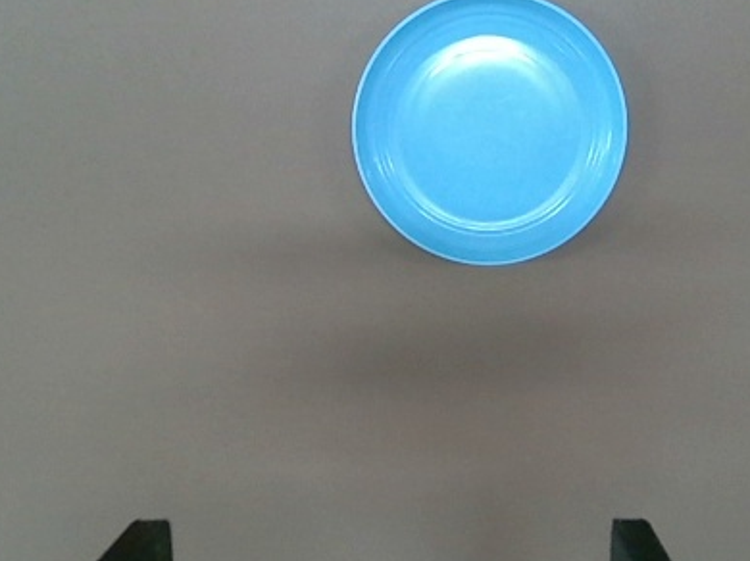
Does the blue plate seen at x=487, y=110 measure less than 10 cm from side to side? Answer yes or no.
no

